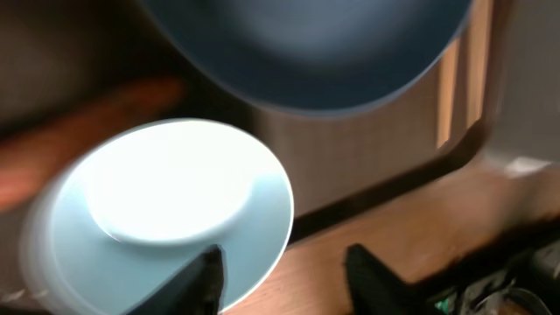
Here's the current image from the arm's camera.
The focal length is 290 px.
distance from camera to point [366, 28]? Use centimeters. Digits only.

19

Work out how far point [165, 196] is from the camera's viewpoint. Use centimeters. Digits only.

19

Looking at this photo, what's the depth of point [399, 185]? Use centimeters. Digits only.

27

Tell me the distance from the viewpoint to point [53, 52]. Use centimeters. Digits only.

14

